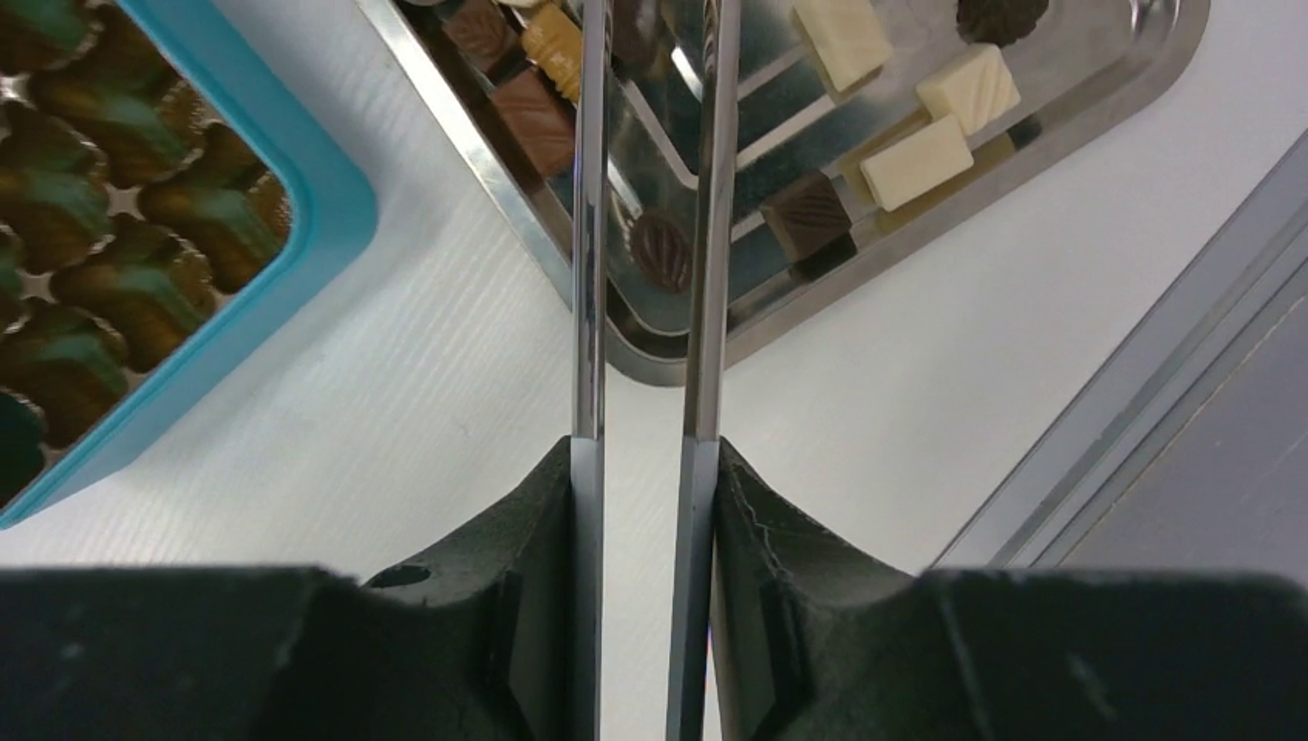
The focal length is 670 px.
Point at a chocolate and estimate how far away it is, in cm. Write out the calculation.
Location: (656, 243)
Opposite edges: (642, 272), (683, 232)
Size in the image = √((683 - 642)² + (272 - 232)²) = 57 px
Real size ≈ 2.1 cm
Distance from the camera = focal length × real size / size in the image = 670 × 2.1 / 57 = 24.7 cm
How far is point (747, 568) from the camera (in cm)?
8.1
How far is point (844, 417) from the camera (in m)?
0.287
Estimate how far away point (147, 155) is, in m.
0.238
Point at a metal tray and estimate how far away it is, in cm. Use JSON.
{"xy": [1105, 53], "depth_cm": 25.0}
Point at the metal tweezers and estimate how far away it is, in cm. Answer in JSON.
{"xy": [693, 587], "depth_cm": 11.3}
